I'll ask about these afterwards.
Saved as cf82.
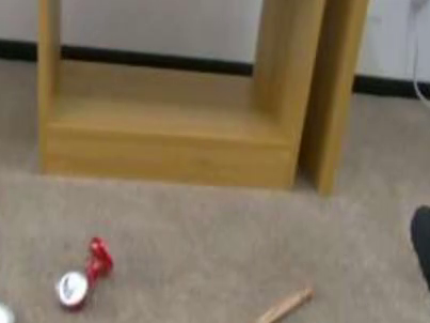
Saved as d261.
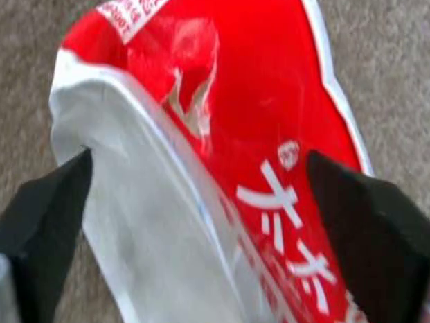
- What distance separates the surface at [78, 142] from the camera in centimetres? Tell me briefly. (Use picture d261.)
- That's 12.0 cm.
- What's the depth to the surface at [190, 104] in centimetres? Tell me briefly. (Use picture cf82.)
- Maybe 129.6 cm.
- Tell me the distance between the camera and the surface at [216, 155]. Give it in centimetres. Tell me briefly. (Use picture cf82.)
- Close to 117.2 cm.
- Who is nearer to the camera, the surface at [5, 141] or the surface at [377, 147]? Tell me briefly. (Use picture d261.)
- Should be the surface at [5, 141].
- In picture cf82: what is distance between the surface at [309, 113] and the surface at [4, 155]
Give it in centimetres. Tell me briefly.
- They're about 73.9 cm apart.
